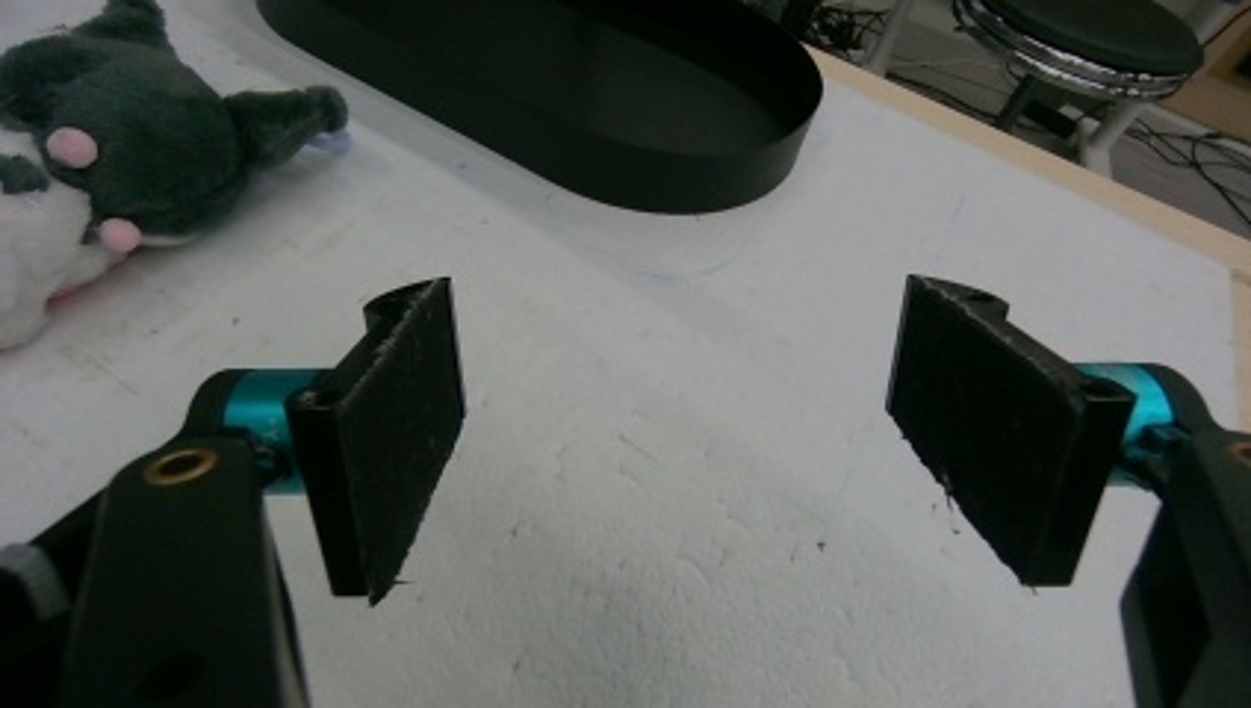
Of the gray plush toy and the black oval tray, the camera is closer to the gray plush toy.
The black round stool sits 0.77 metres from the camera.
